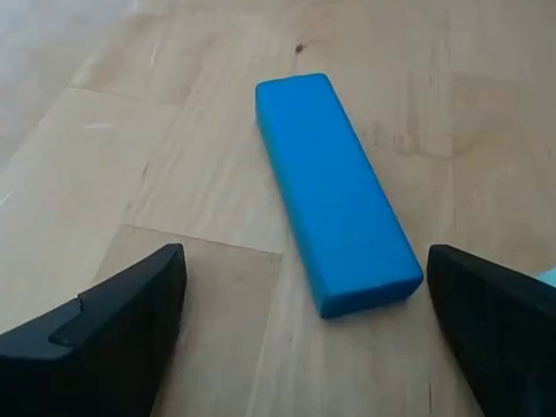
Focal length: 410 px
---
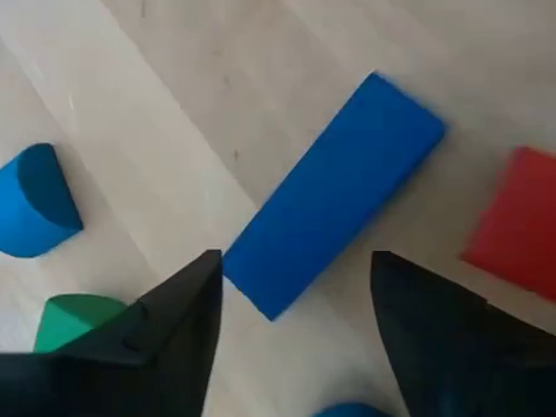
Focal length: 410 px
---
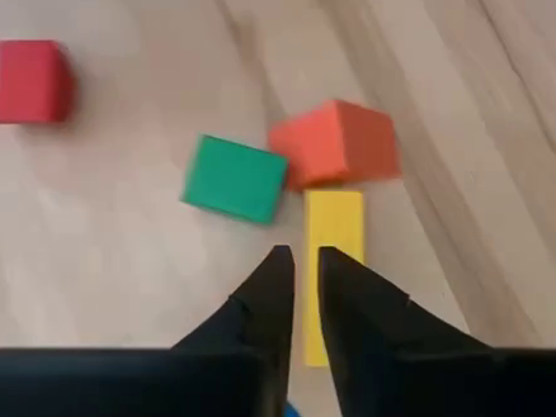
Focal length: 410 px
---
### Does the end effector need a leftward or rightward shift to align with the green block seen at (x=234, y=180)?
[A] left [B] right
A

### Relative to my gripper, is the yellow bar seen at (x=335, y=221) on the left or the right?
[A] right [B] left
A

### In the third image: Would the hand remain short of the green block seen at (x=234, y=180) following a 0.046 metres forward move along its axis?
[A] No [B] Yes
B

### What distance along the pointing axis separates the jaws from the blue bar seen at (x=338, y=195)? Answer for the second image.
0.006 metres

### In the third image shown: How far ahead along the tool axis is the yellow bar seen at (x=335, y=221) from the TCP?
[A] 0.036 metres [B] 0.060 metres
B

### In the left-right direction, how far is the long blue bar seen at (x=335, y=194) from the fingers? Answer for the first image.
right: 0.008 metres

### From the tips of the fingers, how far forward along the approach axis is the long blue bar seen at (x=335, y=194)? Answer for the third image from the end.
0.005 metres

